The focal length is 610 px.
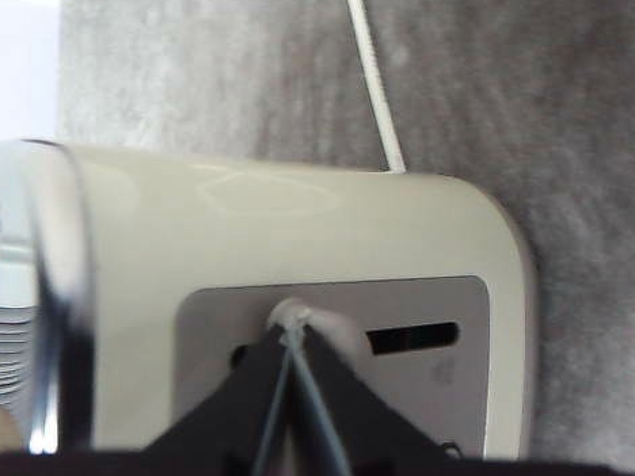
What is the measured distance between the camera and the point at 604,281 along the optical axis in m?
0.212

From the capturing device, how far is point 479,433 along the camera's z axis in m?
0.199

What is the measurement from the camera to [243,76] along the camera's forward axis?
0.409 metres

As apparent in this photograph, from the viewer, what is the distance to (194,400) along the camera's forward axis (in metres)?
0.139

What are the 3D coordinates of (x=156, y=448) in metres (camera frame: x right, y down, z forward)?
(-0.021, 0.027, 0.081)

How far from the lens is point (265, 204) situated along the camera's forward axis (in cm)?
15.7

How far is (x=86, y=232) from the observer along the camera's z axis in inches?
5.07

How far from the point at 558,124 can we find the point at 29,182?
17.8 cm

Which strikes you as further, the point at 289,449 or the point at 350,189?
the point at 350,189

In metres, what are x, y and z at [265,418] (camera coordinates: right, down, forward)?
(-0.008, 0.026, 0.090)

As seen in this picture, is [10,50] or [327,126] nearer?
[327,126]

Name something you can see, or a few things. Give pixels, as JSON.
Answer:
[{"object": "knob", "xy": [305, 309]}]

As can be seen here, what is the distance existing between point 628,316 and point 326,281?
4.42 inches

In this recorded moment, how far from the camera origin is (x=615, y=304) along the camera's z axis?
0.210m

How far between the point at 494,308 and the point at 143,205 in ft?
0.386

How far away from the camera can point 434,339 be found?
0.600 feet

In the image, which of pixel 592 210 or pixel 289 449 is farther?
pixel 592 210
